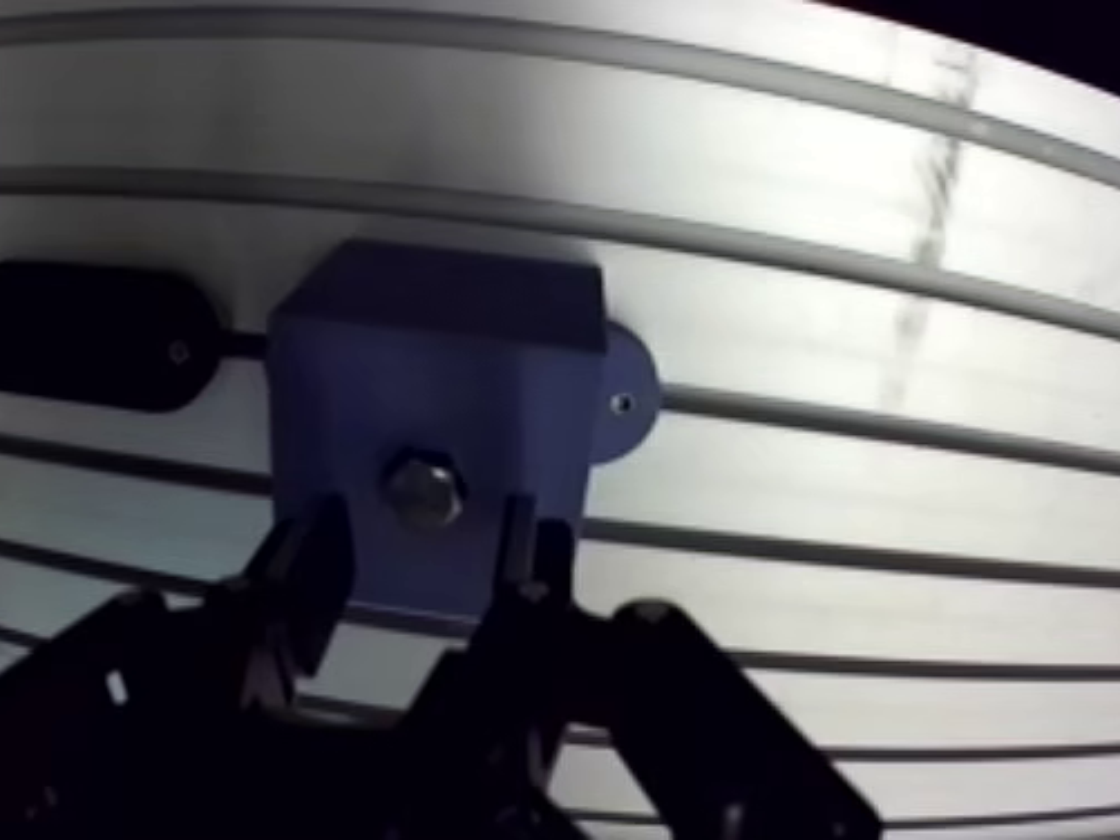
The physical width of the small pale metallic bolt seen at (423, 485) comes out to 18mm.
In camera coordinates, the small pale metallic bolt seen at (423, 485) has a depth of 187mm.
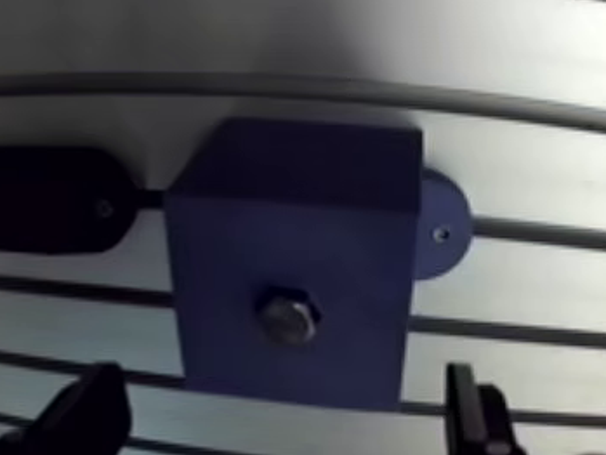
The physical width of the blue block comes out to 73mm.
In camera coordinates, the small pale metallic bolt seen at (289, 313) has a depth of 196mm.
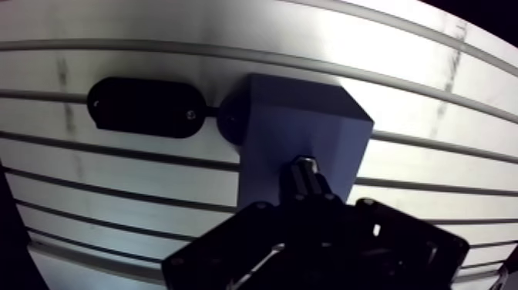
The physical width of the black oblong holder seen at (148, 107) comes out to 43mm.
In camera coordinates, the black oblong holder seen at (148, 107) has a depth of 221mm.
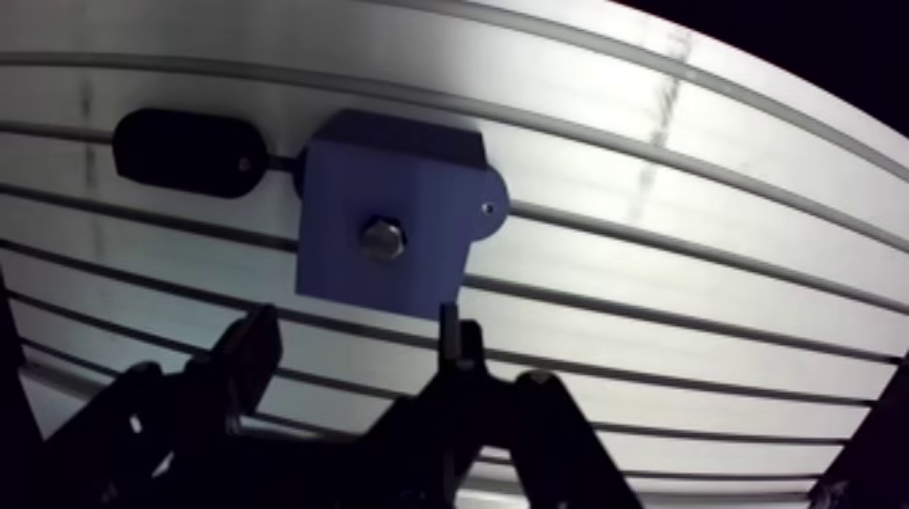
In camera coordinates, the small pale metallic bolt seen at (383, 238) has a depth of 215mm.
